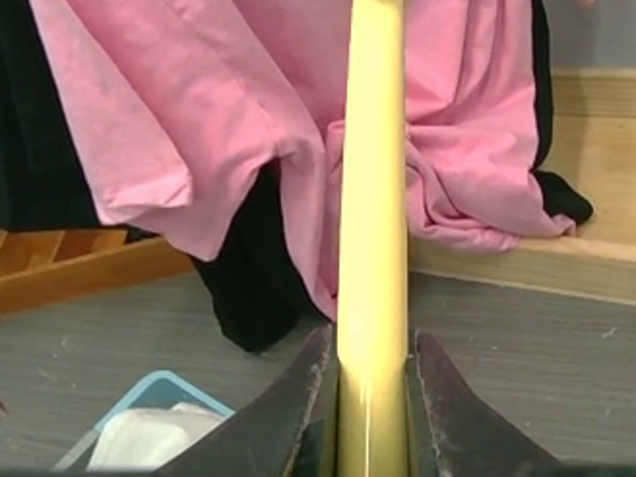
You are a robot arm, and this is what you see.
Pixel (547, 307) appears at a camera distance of 0.597 m.
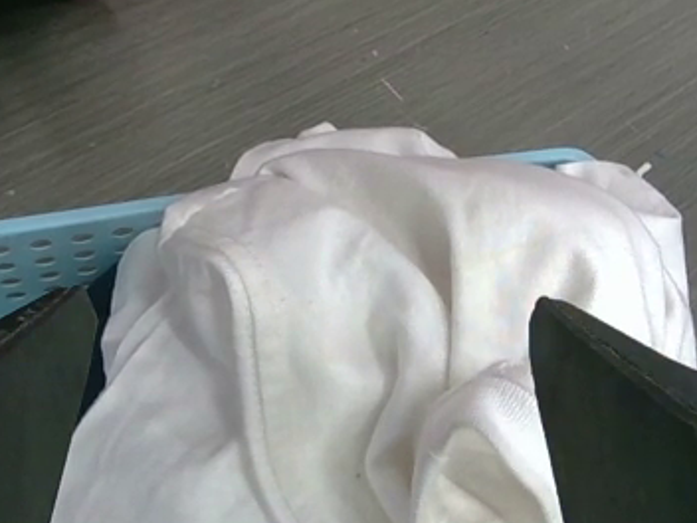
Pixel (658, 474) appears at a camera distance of 0.097 m.
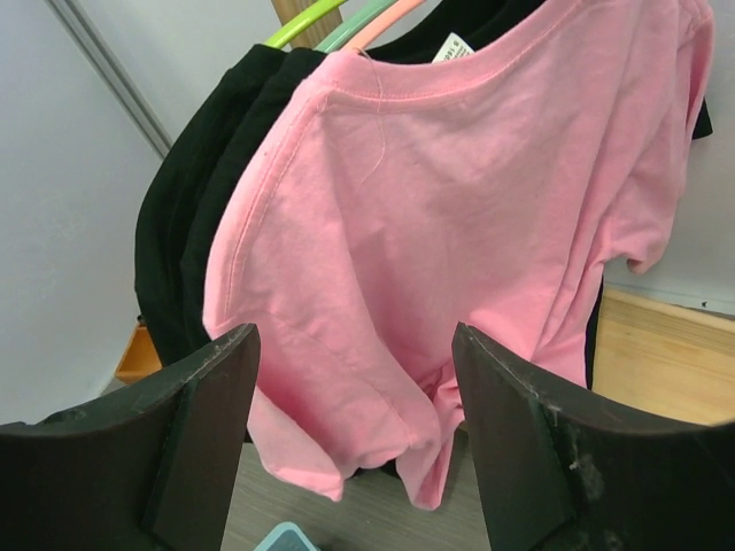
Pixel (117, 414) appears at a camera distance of 0.075 m.
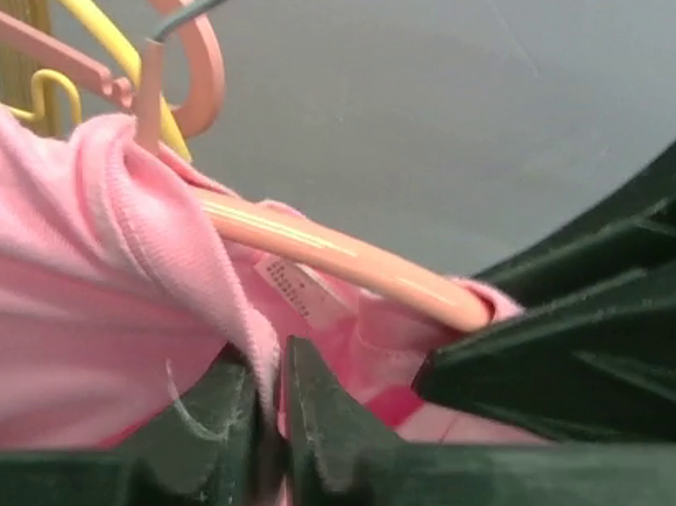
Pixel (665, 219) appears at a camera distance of 0.169 m.
